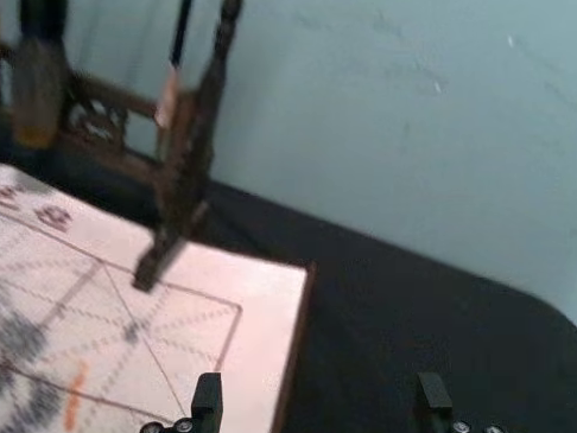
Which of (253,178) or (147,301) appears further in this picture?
(253,178)

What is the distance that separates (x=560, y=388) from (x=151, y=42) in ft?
1.45

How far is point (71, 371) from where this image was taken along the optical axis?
0.24 m

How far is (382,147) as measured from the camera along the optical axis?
41.9cm

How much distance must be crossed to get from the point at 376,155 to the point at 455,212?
93mm

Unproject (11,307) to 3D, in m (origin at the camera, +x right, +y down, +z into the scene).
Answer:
(-0.156, 0.052, 0.262)

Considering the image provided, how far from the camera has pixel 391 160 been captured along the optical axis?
423 mm

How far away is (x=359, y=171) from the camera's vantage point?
1.415 ft

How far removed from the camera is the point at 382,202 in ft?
1.44

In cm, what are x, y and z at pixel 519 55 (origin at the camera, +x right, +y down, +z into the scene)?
(18.4, -12.8, 37.3)

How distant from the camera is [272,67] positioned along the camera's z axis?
405mm

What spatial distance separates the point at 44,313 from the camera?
266 mm

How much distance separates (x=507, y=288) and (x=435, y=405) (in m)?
0.35

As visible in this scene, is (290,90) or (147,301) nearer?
(147,301)

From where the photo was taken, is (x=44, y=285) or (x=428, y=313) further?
(x=428, y=313)

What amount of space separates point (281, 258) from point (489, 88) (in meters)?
0.22

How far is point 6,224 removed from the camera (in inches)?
12.20

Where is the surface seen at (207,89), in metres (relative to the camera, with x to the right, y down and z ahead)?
(-0.048, -0.075, 0.283)

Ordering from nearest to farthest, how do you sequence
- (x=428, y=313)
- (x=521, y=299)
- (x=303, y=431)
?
1. (x=303, y=431)
2. (x=428, y=313)
3. (x=521, y=299)

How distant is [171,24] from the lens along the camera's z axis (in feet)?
1.33

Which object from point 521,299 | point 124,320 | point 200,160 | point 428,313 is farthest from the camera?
point 521,299

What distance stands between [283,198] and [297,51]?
0.13 metres

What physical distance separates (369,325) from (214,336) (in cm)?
11.8
